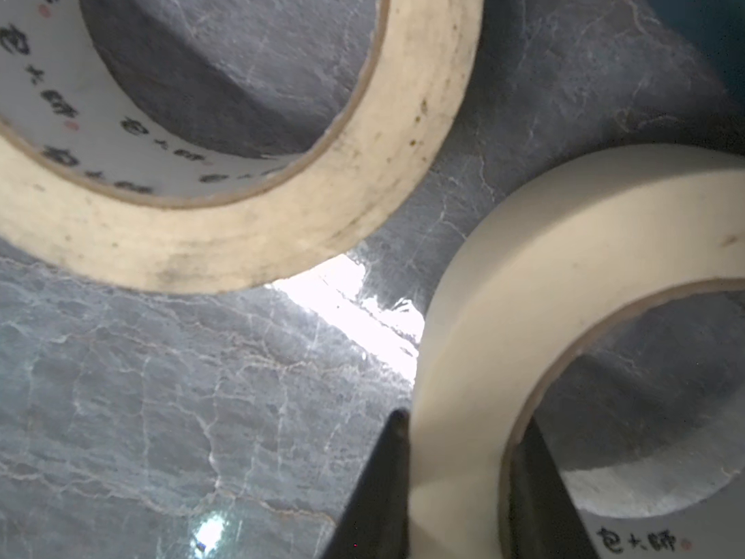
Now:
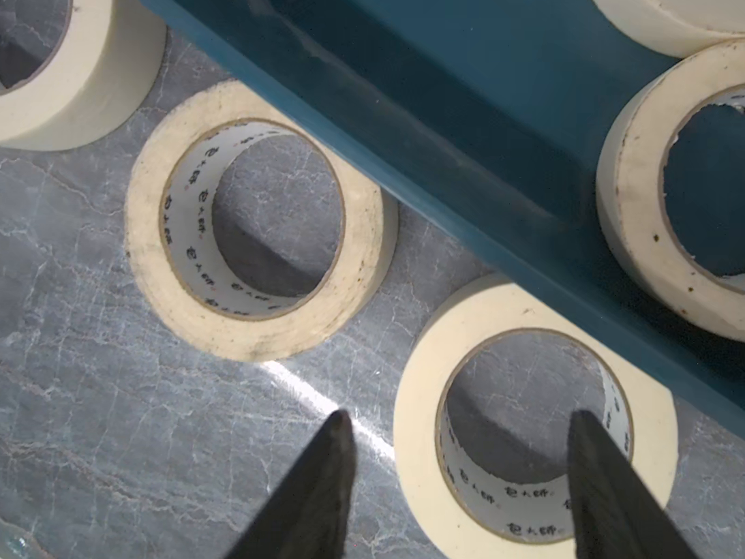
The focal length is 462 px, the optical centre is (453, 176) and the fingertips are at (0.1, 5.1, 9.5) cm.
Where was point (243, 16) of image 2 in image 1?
out of view
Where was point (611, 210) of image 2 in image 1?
out of view
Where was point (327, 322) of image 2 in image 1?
[335, 228]
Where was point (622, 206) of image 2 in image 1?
out of view
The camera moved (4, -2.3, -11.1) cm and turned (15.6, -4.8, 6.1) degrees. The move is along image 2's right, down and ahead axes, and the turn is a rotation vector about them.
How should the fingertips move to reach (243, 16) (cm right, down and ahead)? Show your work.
In image 1: out of view, so can't triangulate
Depth ≈ 22.5 cm
Right of the camera ≈ -10.3 cm
Down from the camera ≈ -7.3 cm
From the fingertips = (right, down, depth) - fingertips = (-10.3, -7.3, 22.5) - (0.1, 5.1, 9.5) = (-10.4, -12.4, 13.0) cm
Is that point where the fingertips would close? no
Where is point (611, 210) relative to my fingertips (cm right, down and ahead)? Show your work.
In image 1: out of view, so can't triangulate
Depth ≈ 19.3 cm
Right of the camera = (x - centre x) · depth / focal length = (611 - 453) · 19.3 / 462 = 6.6 cm
Down from the camera = (y - centre y) · depth / focal length = (210 - 176) · 19.3 / 462 = 1.4 cm
From the fingertips = (right, down, depth) - fingertips = (6.6, 1.4, 19.3) - (0.1, 5.1, 9.5) = (6.5, -3.7, 9.8) cm
Is that point where the fingertips would close? no
